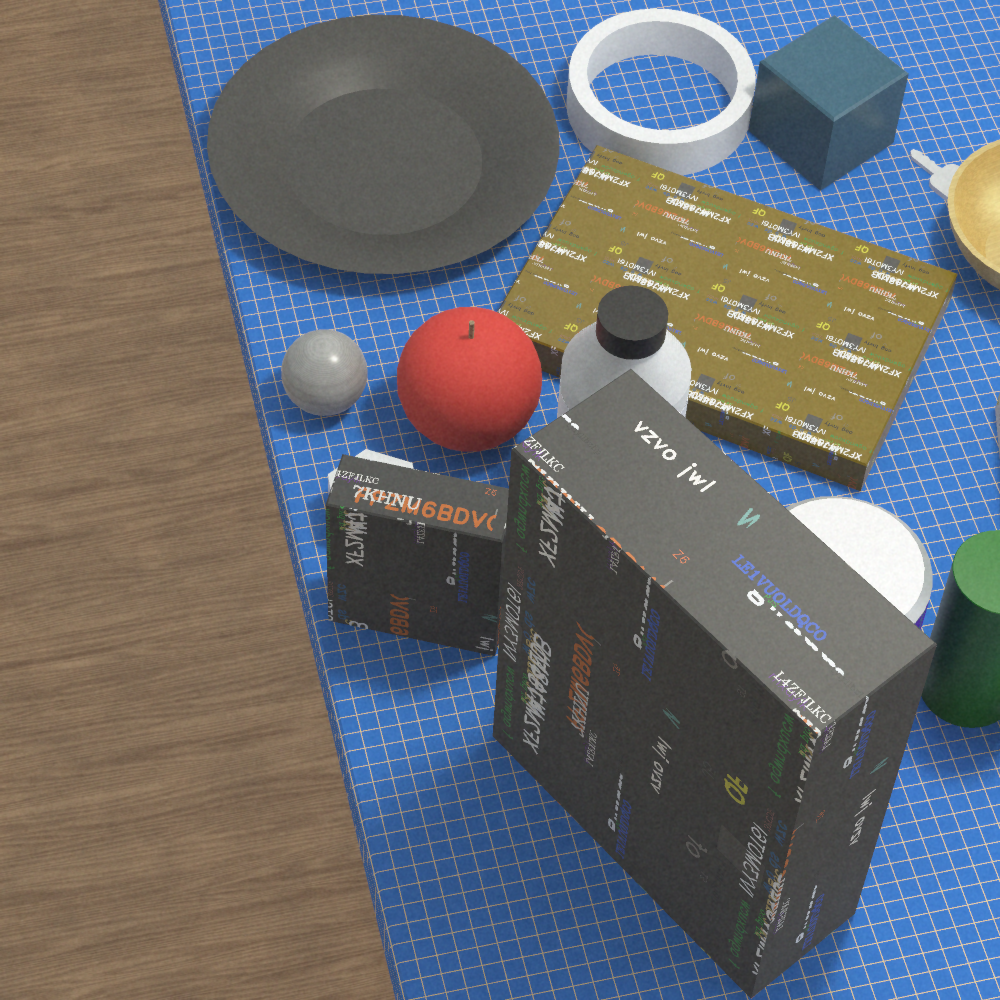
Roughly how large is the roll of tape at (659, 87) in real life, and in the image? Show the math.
Real size ≈ 9.4 cm
Opposite edges: (570, 64), (750, 111)
Size in the image = √((750 − 570)² + (111 − 64)²) = 186 px
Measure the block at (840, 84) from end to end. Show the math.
Real size ≈ 7.1 cm
Opposite edges: (781, 156), (873, 46)
Size in the image = √((873 − 781)² + (156 − 46)²) = 143 px
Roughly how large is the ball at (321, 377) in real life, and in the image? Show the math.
Real size ≈ 3.9 cm
Opposite edges: (305, 410), (343, 334)
Size in the image = √((343 − 305)² + (410 − 334)²) = 85 px
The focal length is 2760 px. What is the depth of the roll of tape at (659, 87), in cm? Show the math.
Distance = focal length × real size / size in the image = 2760 × 9.4 / 186 = 139.5 cm
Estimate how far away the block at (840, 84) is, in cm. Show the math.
Distance = focal length × real size / size in the image = 2760 × 7.1 / 143 = 137.0 cm
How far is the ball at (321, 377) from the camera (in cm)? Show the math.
Distance = focal length × real size / size in the image = 2760 × 3.9 / 85 = 126.6 cm
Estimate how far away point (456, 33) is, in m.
1.405
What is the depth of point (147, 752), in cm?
224.7
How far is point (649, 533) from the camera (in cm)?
99.6
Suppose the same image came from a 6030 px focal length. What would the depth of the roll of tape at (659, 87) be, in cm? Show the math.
Distance = focal length × real size / size in the image = 6030 × 9.4 / 186 = 304.7 cm
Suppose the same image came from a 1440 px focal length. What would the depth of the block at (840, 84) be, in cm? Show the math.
Distance = focal length × real size / size in the image = 1440 × 7.1 / 143 = 71.5 cm
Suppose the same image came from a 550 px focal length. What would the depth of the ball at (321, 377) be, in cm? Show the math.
Distance = focal length × real size / size in the image = 550 × 3.9 / 85 = 25.2 cm
